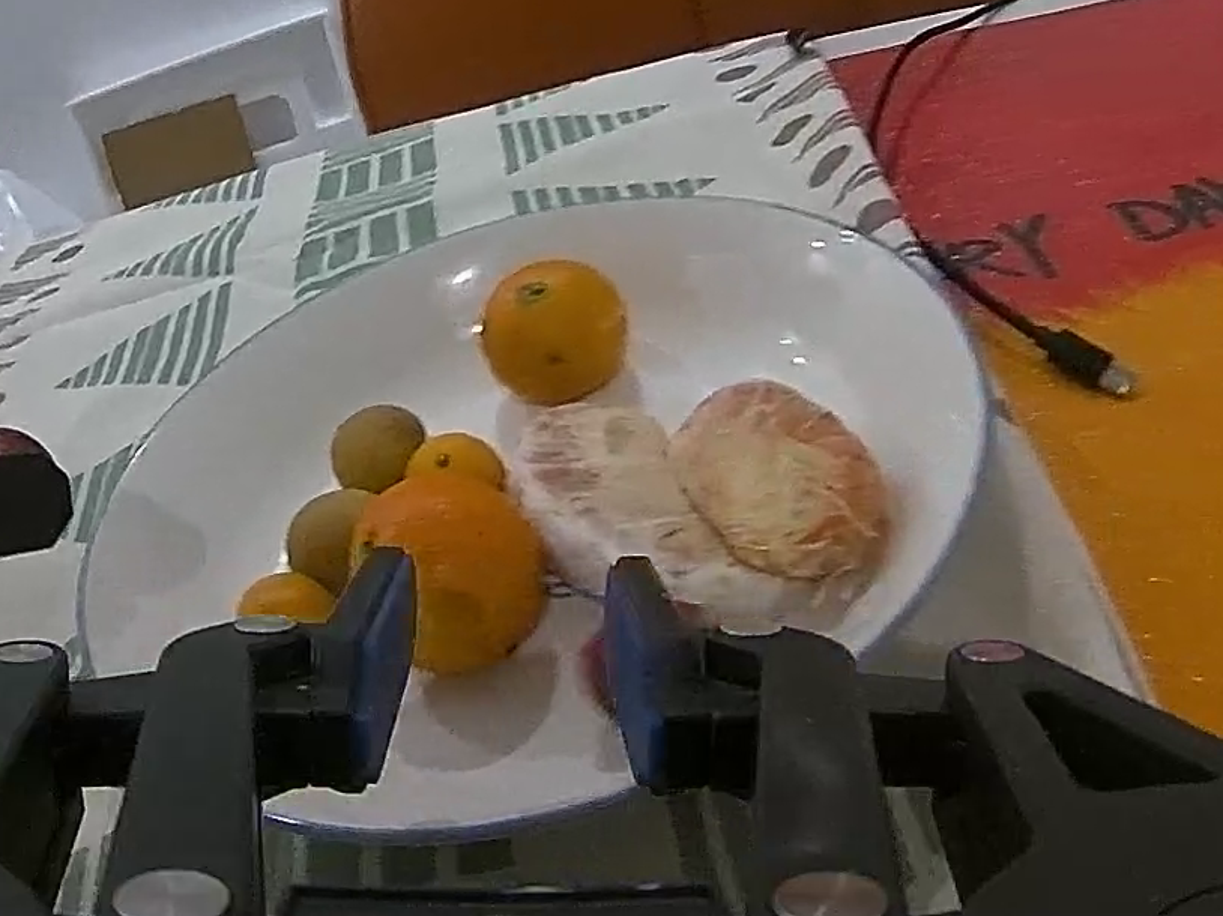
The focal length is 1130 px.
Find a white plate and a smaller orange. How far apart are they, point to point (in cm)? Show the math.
White plate: at (735, 289), depth ≈ 29.5 cm
Smaller orange: at (550, 323), depth ≈ 29.3 cm
Offset in the image plane ≈ 5.0 cm
Depth offset = 29.5 - 29.3 = 0.2 cm
Straight-line distance = sqrt(offset in the image plane^2 + depth offset^2) = sqrt(5.0^2 + 0.2^2) = 5.0 cm
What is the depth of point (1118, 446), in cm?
24.2
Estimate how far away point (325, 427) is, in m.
0.312
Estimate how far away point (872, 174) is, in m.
0.333
